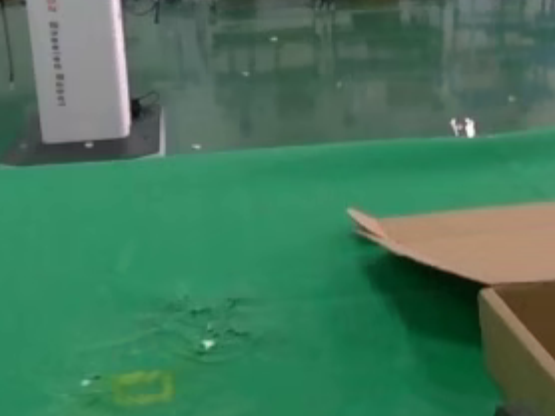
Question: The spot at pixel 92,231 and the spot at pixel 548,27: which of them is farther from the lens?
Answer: The spot at pixel 548,27, I'd say.

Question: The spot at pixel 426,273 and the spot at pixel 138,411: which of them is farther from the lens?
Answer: The spot at pixel 426,273, I'd say.

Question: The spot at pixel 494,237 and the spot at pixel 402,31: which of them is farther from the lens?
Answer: The spot at pixel 402,31, I'd say.

